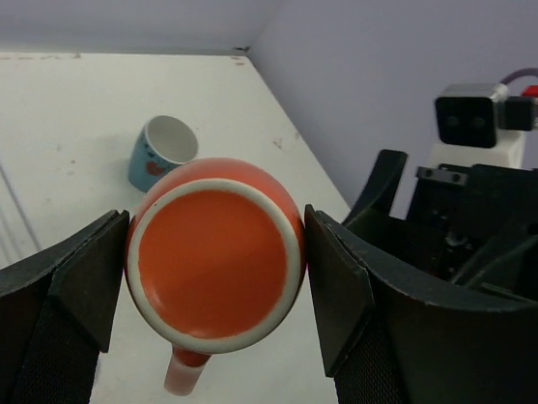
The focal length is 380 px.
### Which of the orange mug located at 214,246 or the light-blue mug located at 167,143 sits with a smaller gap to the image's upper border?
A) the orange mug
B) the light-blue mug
B

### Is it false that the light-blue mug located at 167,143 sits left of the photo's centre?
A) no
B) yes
A

